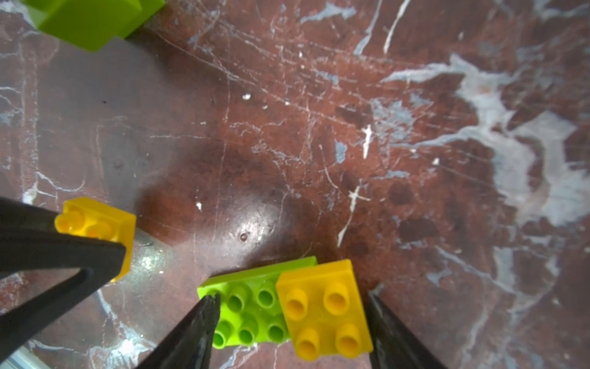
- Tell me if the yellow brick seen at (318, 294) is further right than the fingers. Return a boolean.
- True
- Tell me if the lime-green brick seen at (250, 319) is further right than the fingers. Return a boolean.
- False
